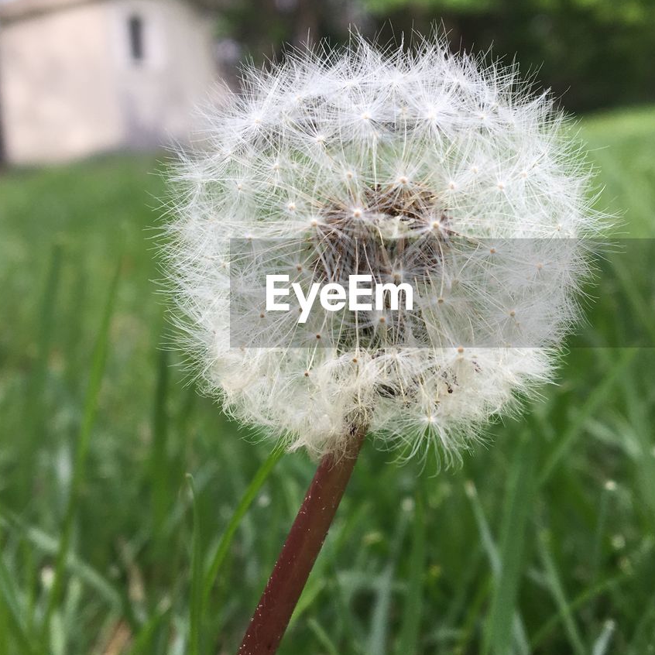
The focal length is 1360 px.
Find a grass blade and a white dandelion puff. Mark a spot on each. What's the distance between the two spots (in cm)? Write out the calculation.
Grass blade: pixel (84, 442), depth: about 20.2 cm
White dandelion puff: pixel (385, 217), depth: about 14.1 cm
Difference across the image: about 5.4 cm
Depth difference = 20.2 - 14.1 = 6.1 cm
Distance = sqrt(difference across the image^2 + depth difference^2) = sqrt(5.4^2 + 6.1^2) = 8.1 cm
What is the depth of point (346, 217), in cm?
14.3
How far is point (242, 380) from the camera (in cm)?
14.6
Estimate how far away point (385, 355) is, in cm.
13.9
